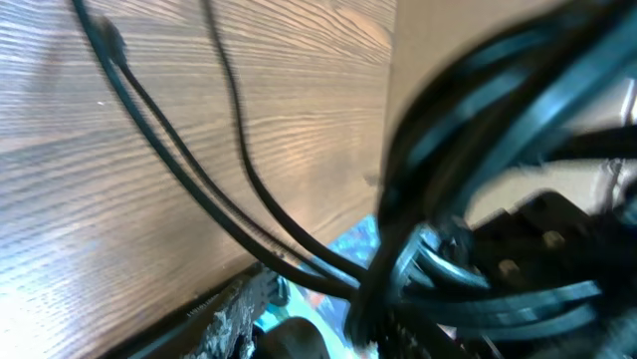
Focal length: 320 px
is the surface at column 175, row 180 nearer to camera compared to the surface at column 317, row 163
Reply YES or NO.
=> YES
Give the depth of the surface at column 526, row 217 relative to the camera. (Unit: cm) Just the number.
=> 15.9
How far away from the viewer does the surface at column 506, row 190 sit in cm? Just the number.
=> 66.8
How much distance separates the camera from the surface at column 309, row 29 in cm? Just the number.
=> 46.2
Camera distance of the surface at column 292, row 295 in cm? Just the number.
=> 49.9
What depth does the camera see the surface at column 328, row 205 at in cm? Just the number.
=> 61.9
